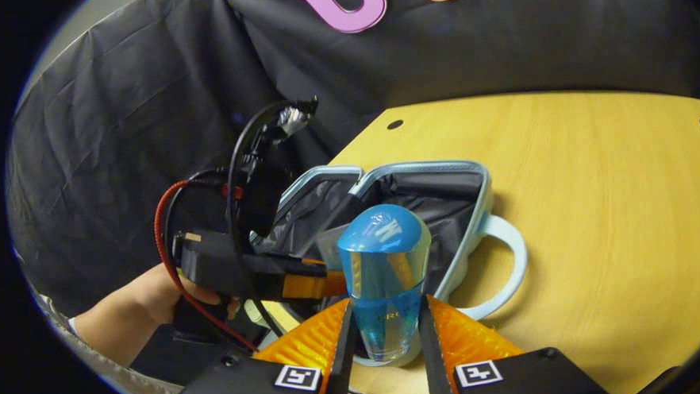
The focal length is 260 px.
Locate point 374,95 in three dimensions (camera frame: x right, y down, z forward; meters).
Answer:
(0.073, -0.383, 0.790)

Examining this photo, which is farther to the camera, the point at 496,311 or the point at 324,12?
the point at 324,12

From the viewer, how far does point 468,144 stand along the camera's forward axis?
49.3 centimetres

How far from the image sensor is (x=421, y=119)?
0.685 metres

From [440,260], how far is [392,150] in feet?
1.277

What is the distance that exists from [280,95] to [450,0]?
30.40 inches

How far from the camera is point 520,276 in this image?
7.96 inches

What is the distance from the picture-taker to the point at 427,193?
412mm

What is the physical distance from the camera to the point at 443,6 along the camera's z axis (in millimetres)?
420

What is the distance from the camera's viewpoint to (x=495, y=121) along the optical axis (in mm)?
496

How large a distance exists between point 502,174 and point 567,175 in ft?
0.393

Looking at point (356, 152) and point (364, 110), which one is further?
point (364, 110)

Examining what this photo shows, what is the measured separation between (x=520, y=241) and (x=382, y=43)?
2.211ft

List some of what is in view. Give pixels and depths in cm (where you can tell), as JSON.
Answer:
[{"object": "yellow wooden table", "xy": [616, 214]}, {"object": "blue bottle", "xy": [384, 278], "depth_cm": 10.6}]

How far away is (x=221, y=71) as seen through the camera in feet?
2.753

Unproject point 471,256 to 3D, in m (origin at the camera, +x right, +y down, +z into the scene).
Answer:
(0.164, 0.096, 0.314)

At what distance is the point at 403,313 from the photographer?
11.9 cm

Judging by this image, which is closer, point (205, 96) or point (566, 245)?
point (566, 245)
